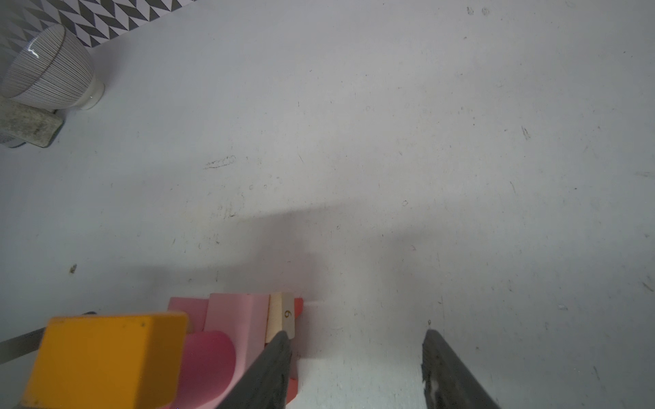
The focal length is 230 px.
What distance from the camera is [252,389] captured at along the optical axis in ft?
0.214

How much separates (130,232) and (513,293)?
0.352 metres

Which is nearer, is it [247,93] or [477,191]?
[477,191]

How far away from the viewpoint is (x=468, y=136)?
171 mm

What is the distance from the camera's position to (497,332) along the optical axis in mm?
133

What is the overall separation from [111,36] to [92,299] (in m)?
0.434

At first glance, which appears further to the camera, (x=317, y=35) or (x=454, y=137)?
(x=317, y=35)

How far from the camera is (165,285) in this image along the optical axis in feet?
0.693

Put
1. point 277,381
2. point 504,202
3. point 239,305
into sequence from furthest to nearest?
1. point 504,202
2. point 239,305
3. point 277,381

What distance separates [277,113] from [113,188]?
8.95 inches

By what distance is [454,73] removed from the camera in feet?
0.622

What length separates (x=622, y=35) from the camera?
0.528 ft

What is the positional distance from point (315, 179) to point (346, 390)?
14.6cm

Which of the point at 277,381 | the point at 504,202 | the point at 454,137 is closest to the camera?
the point at 277,381

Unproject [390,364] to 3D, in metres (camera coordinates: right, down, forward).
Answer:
(0.023, 0.087, 0.144)

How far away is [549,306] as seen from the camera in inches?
5.11

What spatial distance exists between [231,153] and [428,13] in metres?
0.231

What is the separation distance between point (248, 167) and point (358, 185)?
11.6 centimetres

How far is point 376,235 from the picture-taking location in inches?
6.65

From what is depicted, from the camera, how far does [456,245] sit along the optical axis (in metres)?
0.152

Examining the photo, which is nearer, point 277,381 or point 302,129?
point 277,381

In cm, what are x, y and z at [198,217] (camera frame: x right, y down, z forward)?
(-15.1, 0.1, 22.3)

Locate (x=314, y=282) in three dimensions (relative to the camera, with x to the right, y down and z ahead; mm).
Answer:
(-28, 46, 172)
